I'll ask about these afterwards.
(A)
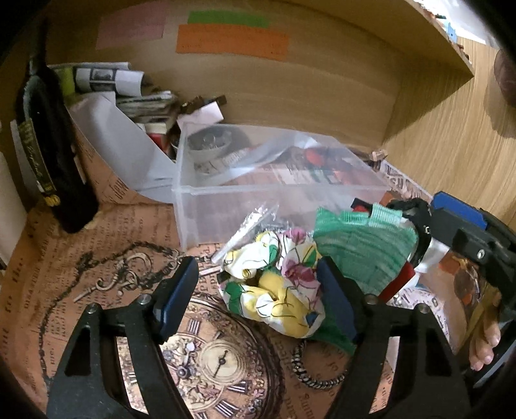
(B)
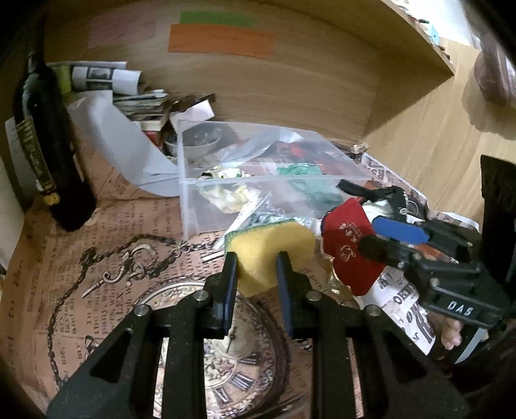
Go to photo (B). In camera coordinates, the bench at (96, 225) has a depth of 18.5 centimeters.
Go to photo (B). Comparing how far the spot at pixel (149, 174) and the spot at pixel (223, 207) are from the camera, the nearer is the spot at pixel (223, 207).
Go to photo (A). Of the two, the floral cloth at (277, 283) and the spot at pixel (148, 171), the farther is the spot at pixel (148, 171).
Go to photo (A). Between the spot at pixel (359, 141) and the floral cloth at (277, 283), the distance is 46.6 centimeters.
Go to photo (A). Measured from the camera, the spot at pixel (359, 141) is 44.6 centimeters away.
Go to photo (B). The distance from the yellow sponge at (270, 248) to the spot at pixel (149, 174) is 23.5 centimeters.
